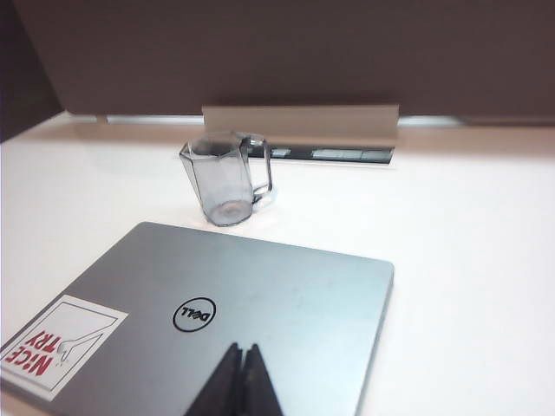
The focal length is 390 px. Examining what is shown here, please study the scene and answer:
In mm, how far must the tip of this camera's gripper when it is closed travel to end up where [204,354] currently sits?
253

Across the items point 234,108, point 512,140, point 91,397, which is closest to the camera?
point 91,397

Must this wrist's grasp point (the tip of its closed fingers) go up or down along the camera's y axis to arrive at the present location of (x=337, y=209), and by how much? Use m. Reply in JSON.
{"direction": "up", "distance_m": 0.034}

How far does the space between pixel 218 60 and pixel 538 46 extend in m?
0.505

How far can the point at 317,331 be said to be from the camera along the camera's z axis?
33.1 cm

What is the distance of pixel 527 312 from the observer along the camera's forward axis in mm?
340

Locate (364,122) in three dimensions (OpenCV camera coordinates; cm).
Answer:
(13.7, -14.0, 65.8)

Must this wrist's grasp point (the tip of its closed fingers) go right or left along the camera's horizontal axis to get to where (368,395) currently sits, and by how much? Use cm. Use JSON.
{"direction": "right", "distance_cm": 7.3}

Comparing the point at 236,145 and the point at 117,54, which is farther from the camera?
the point at 117,54

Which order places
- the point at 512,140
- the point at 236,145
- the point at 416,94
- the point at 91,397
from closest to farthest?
1. the point at 91,397
2. the point at 236,145
3. the point at 512,140
4. the point at 416,94

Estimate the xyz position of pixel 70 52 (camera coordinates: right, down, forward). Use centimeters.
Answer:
(-45.1, -32.9, 84.4)

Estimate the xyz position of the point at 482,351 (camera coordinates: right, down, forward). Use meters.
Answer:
(0.159, 0.115, 0.316)

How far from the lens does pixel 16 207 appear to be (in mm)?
646

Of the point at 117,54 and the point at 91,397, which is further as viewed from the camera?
the point at 117,54

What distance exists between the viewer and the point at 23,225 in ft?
1.943

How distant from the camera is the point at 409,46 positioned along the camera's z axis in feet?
1.959

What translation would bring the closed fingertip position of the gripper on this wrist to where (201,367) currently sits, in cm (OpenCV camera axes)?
(-5.6, 9.2, 22.3)

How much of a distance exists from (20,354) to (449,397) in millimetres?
365

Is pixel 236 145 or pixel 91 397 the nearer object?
pixel 91 397

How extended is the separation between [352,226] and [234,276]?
15.9 cm

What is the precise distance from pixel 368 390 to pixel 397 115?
1.491 feet

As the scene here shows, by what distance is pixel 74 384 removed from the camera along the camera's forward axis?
32.2 centimetres

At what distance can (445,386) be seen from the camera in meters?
0.296

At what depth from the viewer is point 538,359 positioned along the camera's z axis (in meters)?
0.303

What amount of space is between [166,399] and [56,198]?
1.572ft

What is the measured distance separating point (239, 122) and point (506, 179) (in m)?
0.456

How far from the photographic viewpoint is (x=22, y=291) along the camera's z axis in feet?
1.517
